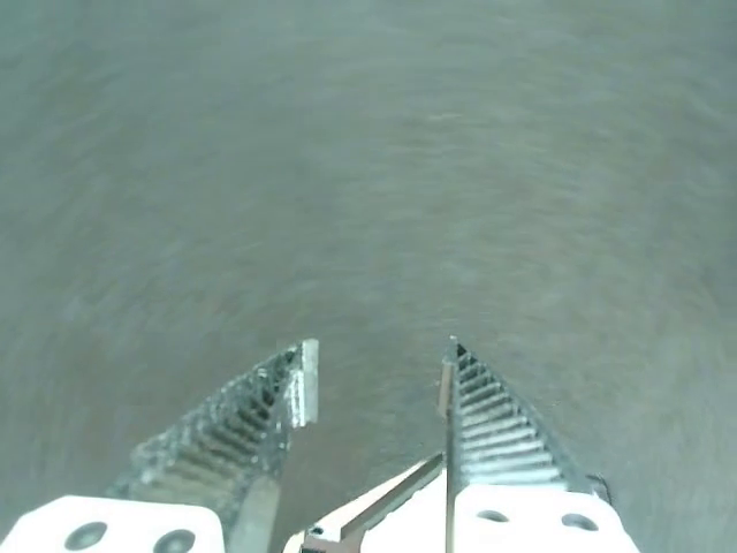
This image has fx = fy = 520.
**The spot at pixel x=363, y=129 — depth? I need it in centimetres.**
16.2 cm.

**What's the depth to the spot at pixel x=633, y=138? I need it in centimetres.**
15.7 cm.

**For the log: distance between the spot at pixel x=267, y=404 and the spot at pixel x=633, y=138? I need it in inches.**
5.2 in.

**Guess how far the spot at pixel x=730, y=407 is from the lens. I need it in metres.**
0.181 m.

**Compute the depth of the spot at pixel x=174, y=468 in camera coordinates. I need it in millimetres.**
84 mm.

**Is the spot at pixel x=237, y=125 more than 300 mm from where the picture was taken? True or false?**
False.

